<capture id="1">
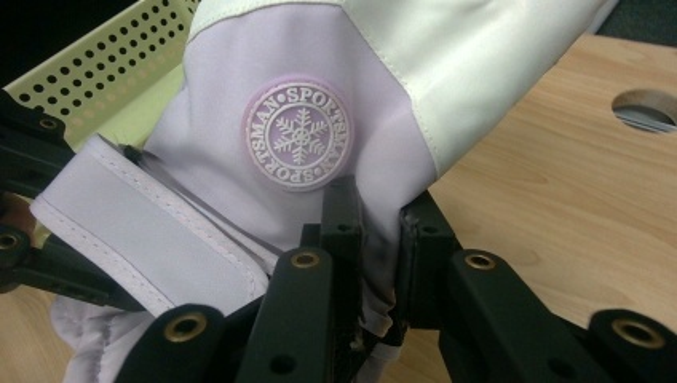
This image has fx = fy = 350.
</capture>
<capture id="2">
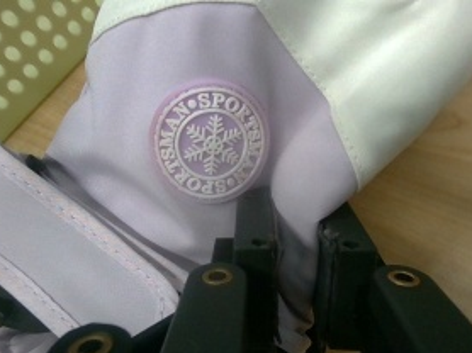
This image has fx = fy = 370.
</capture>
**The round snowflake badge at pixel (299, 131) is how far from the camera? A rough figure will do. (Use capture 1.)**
9 cm

